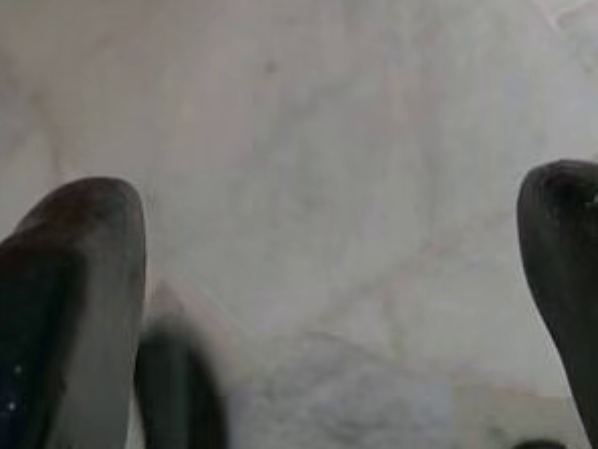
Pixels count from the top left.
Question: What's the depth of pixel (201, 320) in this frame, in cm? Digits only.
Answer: 70.0

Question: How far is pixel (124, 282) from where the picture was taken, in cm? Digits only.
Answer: 8.6

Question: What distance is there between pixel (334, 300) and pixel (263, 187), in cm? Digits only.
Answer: 11.3

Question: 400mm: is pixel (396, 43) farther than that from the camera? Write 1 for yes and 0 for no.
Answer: 1

